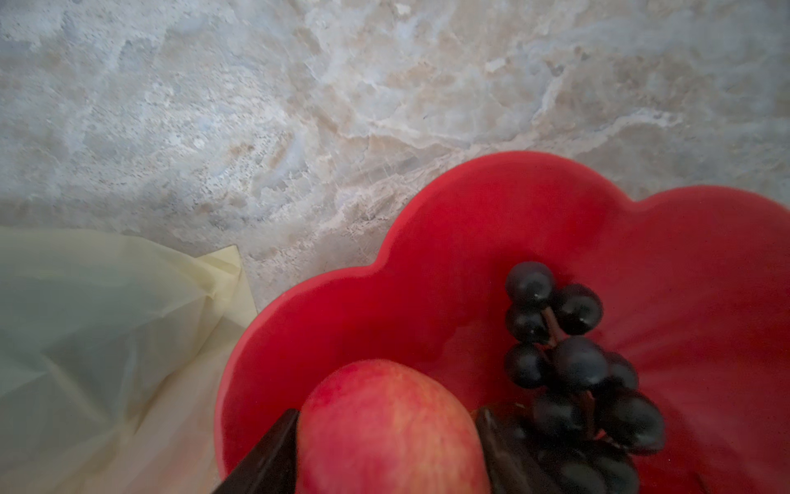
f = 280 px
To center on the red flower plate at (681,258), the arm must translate right.
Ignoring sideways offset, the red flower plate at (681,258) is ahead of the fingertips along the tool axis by 1.1 inches.
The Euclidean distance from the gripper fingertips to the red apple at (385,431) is 1.2 inches.
